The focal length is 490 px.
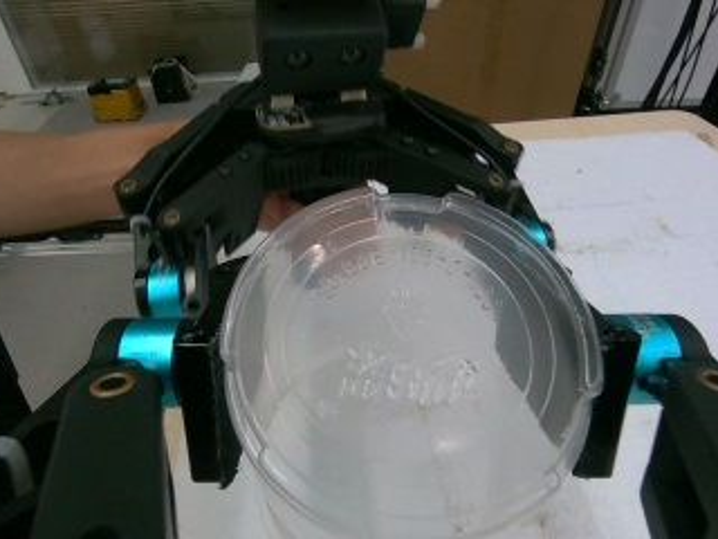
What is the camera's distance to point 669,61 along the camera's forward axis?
1106 mm

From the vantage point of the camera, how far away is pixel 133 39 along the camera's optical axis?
7.421ft

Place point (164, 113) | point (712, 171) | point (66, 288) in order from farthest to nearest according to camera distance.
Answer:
point (164, 113) → point (66, 288) → point (712, 171)

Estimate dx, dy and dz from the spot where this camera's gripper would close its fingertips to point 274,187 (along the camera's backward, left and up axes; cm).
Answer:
(-6.3, 3.3, 3.6)

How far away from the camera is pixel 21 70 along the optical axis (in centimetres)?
230.4

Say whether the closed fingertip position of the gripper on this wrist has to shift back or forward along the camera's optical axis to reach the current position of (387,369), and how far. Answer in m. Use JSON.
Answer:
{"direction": "back", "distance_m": 0.035}

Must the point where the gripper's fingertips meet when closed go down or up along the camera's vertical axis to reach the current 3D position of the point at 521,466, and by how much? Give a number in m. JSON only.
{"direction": "down", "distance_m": 0.022}

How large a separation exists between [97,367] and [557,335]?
0.073m

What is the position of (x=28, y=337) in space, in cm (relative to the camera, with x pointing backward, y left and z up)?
(-117.4, 83.3, -17.2)

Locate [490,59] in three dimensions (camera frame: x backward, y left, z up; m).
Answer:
(-1.768, -0.467, 0.752)

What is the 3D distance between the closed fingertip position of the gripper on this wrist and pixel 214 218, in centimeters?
6.8

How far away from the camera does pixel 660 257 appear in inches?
15.16

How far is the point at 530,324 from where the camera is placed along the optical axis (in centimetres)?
8.2

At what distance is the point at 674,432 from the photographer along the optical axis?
0.220 ft

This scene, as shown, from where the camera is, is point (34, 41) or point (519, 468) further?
point (34, 41)

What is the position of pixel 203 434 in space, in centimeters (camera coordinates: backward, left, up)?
(-7.8, 2.6, -2.7)

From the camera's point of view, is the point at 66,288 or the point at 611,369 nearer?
the point at 611,369

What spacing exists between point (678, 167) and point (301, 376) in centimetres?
53.3

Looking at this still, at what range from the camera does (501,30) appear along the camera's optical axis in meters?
1.710

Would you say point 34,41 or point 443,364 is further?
point 34,41

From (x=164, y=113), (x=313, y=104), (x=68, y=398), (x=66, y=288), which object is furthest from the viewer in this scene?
(x=164, y=113)

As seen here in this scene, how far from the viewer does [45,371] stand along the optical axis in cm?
109.4

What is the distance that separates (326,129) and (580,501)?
0.215m

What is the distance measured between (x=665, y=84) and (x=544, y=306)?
1.297 metres

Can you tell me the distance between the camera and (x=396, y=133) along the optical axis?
0.182m

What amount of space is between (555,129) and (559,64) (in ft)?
4.749

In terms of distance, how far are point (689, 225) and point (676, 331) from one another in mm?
398
